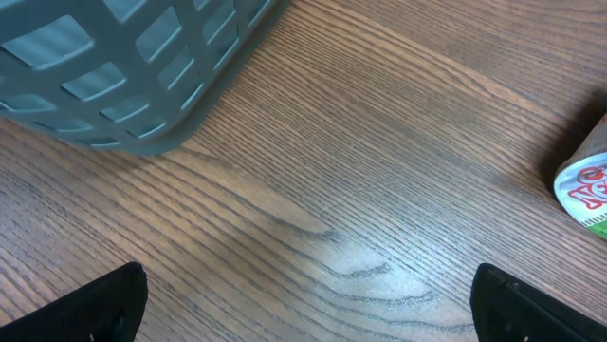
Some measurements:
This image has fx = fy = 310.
Teleop check: in the wrist view, should I jog up or down to line up with the basket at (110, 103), and how far?
Estimate: 4.2 centimeters up.
Is the basket leftwards compared to the claw? (Y/N)
Y
How far does the hand need to go straight ahead to be even with the basket?
Close to 5.6 centimeters.
